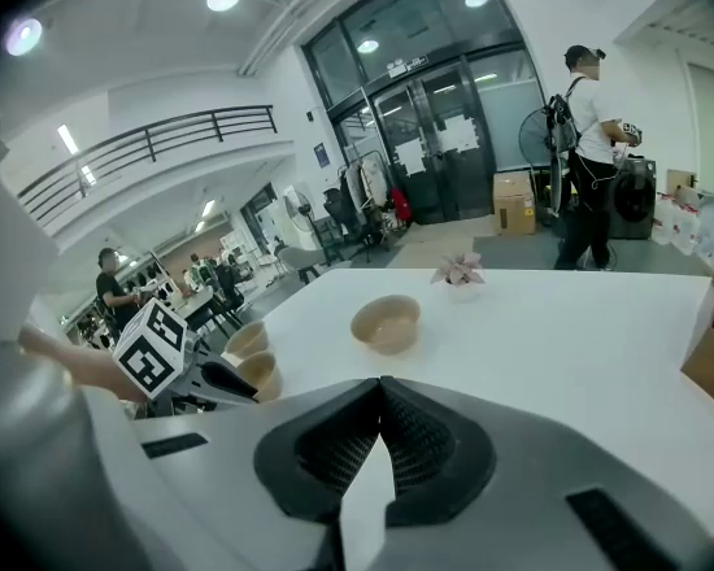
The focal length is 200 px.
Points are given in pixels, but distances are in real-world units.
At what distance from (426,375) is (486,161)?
130.21 inches

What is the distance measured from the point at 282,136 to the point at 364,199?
237.9cm

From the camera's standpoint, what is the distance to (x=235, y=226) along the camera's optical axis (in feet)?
16.039

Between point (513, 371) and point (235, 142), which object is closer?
point (513, 371)

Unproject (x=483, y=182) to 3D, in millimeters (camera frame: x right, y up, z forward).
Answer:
(1898, 1588, 2415)

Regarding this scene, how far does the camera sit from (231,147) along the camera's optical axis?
2.787 meters

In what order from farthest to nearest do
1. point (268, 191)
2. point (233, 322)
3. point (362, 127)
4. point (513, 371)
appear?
1. point (268, 191)
2. point (362, 127)
3. point (233, 322)
4. point (513, 371)

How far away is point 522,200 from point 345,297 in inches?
94.23

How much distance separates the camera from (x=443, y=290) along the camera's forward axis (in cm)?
38.9

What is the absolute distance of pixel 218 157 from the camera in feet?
8.991

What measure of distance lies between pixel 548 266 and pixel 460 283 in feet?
5.864

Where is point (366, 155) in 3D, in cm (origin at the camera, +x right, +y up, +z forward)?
(12.4, 218.7, 292.7)

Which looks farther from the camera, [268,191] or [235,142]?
[268,191]

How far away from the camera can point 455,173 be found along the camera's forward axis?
2.601 meters

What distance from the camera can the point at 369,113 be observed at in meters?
2.774

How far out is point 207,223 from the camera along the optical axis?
451.9 cm

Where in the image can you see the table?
[547,353]

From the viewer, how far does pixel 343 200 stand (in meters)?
2.557
